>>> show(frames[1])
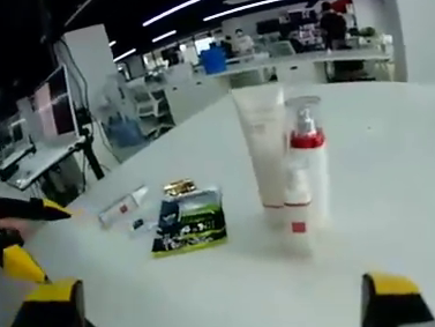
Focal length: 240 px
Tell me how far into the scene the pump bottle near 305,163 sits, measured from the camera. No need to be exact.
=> Approximately 9 in
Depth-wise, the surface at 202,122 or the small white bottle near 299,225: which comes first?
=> The small white bottle near 299,225
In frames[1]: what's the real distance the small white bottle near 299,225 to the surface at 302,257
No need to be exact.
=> Approximately 2 in
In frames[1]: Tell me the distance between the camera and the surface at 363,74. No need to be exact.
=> Approximately 103 in
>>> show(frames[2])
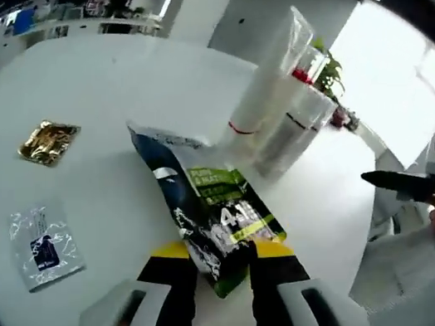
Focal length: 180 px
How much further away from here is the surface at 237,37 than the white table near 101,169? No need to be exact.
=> Approximately 93 in
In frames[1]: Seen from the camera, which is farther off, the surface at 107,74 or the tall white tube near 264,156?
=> The surface at 107,74
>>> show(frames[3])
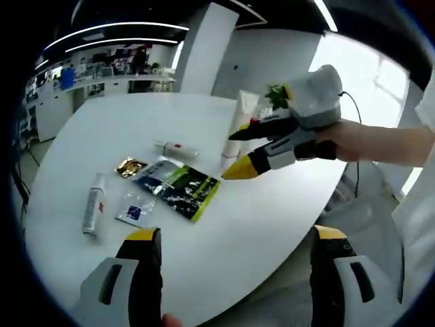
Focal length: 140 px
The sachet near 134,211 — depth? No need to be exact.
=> Approximately 7 in
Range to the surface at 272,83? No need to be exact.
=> Approximately 91 in
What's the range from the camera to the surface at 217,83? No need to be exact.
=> Approximately 125 in
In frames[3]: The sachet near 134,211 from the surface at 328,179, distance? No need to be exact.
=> Approximately 25 in
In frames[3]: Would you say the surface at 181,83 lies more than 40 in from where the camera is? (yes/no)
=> Yes
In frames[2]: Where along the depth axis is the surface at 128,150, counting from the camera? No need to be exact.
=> Approximately 6 in
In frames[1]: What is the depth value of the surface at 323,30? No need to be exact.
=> Approximately 134 in
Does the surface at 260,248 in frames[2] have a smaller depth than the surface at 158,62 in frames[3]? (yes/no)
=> Yes
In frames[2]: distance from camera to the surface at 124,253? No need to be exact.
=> Approximately 4 in
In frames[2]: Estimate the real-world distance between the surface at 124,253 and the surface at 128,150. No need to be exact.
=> Approximately 4 in
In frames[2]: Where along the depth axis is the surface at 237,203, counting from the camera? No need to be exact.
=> Approximately 6 in
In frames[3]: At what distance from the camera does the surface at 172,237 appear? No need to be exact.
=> Approximately 7 in
